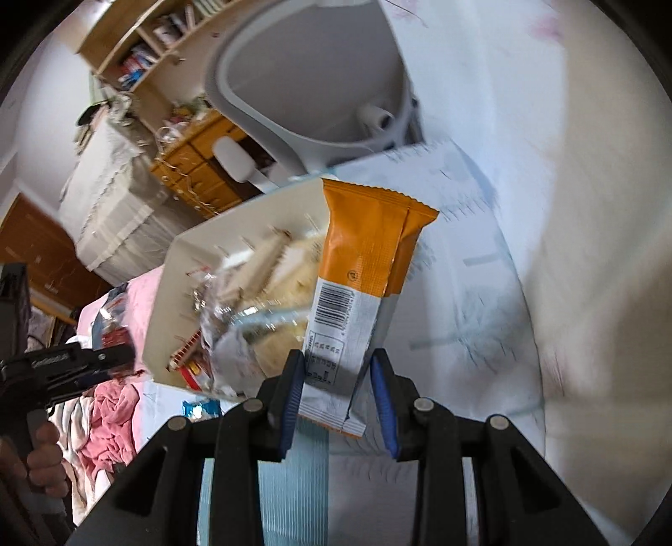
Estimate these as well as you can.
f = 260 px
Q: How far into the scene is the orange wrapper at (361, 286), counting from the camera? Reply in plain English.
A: The camera is 98 mm from the orange wrapper at (361, 286).
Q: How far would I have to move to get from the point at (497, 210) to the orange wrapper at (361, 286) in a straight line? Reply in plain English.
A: Estimated: 256 mm.
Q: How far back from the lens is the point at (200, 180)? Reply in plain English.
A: Roughly 1164 mm.
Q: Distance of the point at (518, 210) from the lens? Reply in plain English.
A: It's about 181 mm away.
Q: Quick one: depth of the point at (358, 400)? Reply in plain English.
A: 118 mm.
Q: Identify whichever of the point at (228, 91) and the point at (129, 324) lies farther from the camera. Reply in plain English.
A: The point at (129, 324) is farther.
